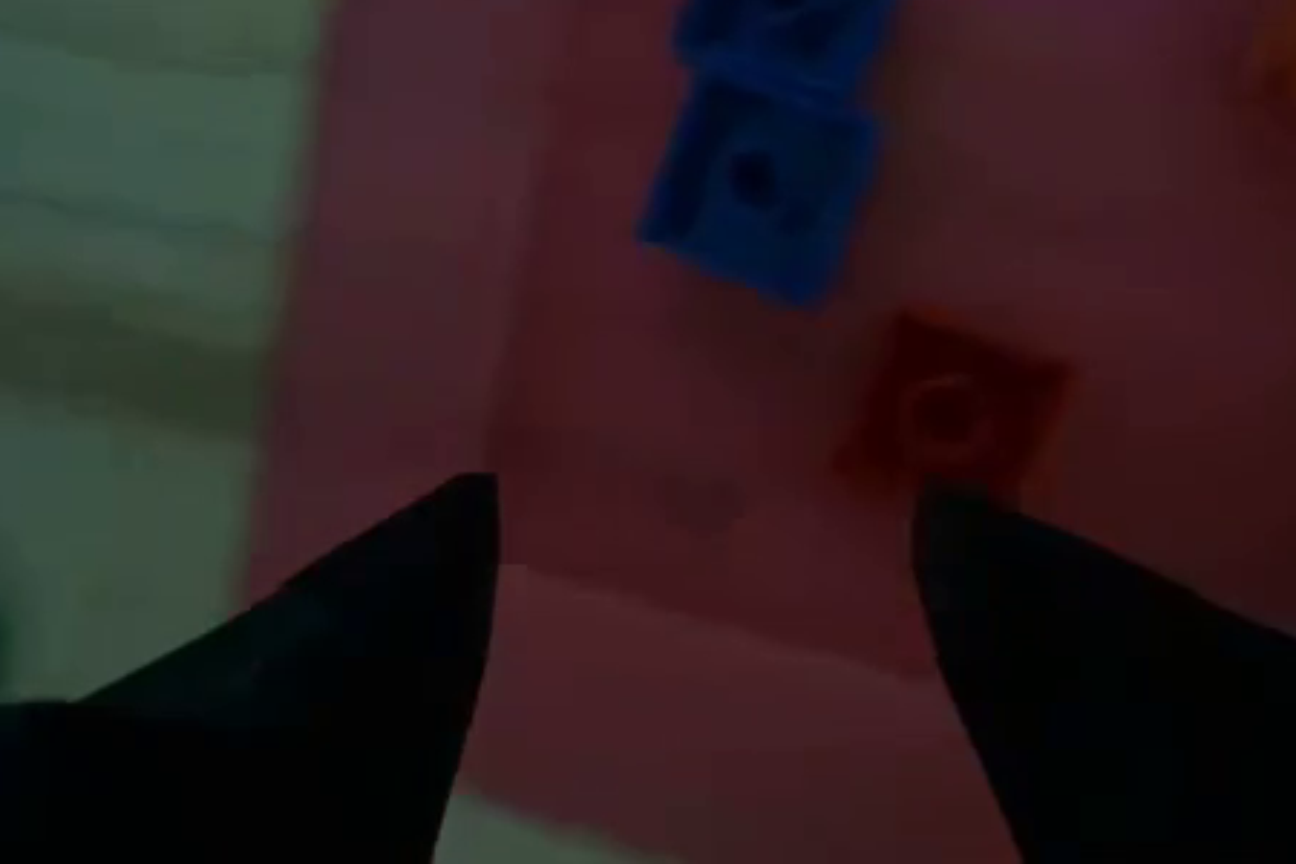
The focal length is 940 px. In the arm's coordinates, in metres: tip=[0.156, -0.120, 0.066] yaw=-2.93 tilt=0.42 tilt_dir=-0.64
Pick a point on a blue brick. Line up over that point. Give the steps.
Blue brick: pixel (770, 87)
Spot straight below the gripper: (795, 428)
Error right in the image ≈ -0.001 m
Error up in the image ≈ 0.061 m
Image right, in the arm's axes = (cos(yaw), sin(yaw)) = (cos(-2.93), sin(-2.93)) = (-0.978, -0.210)
Image up, in the arm's axes = (-sin(yaw), cos(yaw)) = (0.210, -0.978)
Move = error right * image right + error up * image up = -0.001 * (-0.978, -0.210) + 0.061 * (0.210, -0.978) = (0.014, -0.059) m
Target = tip + move = (0.156, -0.120) + (0.014, -0.059) = (0.170, -0.179) m
Distance to move = sqrt(0.014^2 + (-0.059)^2) = 0.061 m
Lined up to begin with (within 0.02 m)? 0.061 >= 0.02, so no
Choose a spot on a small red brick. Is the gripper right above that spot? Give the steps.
Small red brick: pixel (940, 398)
Spot straight below the gripper: (795, 428)
Error right in the image ≈ 0.026 m
Error up in the image ≈ 0.009 m
Image right, in the arm's axes = (cos(yaw), sin(yaw)) = (cos(-2.93), sin(-2.93)) = (-0.978, -0.210)
Image up, in the arm's axes = (-sin(yaw), cos(yaw)) = (0.210, -0.978)
Move = error right * image right + error up * image up = 0.026 * (-0.978, -0.210) + 0.009 * (0.210, -0.978) = (-0.024, -0.014) m
Target = tip + move = (0.156, -0.120) + (-0.024, -0.014) = (0.132, -0.134) m
Distance to move = sqrt((-0.024)^2 + (-0.014)^2) = 0.028 m
Lined up (within 0.02 m)? 0.028 >= 0.02, so no
